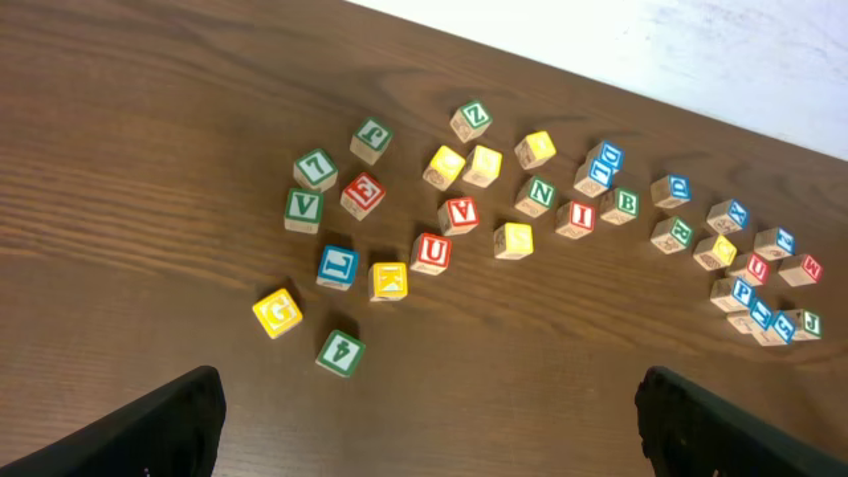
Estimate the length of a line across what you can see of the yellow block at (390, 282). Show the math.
Real span ≈ 3.1 cm
Edges: (390, 263), (390, 297)
Span in pixels = 297 - 263 = 34 px
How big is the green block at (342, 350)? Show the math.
Real span ≈ 3.1 cm
Edges: (332, 371), (349, 337)
Span in pixels = √((349 - 332)² + (371 - 337)²) = 38 px
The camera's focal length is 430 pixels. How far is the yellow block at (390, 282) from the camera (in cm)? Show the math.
Distance = focal length · real span / span in pixels = 430 · 3.1 / 34 = 39.2 cm
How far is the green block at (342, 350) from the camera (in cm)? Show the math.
Distance = focal length · real span / span in pixels = 430 · 3.1 / 38 = 35.1 cm
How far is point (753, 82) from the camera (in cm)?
56.6
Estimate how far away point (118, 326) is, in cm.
34.2
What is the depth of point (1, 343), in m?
0.318
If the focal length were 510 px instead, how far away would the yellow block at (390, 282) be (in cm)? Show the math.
Distance = focal length · real span / span in pixels = 510 · 3.1 / 34 = 46.5 cm
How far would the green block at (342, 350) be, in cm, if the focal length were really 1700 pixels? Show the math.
Distance = focal length · real span / span in pixels = 1700 · 3.1 / 38 = 138.7 cm
